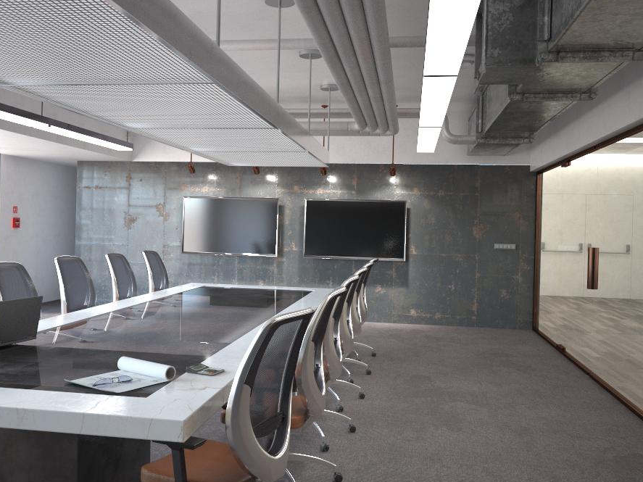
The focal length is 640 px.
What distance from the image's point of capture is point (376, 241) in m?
10.2

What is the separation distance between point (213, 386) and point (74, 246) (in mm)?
10606

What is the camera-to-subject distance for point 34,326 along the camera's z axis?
398 centimetres

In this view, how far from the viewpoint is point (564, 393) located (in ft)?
20.1

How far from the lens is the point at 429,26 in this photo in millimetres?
2980

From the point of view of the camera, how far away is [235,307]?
5.89m

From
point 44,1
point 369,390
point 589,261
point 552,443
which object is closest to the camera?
point 44,1

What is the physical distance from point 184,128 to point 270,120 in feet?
3.18

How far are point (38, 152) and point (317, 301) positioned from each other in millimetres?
5781

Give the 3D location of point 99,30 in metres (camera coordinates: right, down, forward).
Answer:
(-0.94, -0.89, 2.68)

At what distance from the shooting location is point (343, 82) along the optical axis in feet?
18.8

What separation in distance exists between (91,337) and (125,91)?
1599mm

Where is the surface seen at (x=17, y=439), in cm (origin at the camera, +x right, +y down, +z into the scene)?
(-142, 92, 297)

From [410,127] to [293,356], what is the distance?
7.82 metres

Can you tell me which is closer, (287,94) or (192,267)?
(287,94)

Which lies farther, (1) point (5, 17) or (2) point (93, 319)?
(2) point (93, 319)

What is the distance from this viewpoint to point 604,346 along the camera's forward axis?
6.42 m

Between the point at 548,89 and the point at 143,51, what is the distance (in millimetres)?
3540

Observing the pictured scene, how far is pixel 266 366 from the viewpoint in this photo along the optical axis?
2.75 meters

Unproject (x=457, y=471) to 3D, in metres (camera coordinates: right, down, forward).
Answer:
(0.85, 1.44, 4.06)

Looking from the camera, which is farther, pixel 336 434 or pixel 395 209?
pixel 395 209

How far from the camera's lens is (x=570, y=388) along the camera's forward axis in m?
6.31

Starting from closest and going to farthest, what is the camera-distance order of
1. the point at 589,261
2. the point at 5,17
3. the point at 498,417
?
the point at 5,17 < the point at 498,417 < the point at 589,261
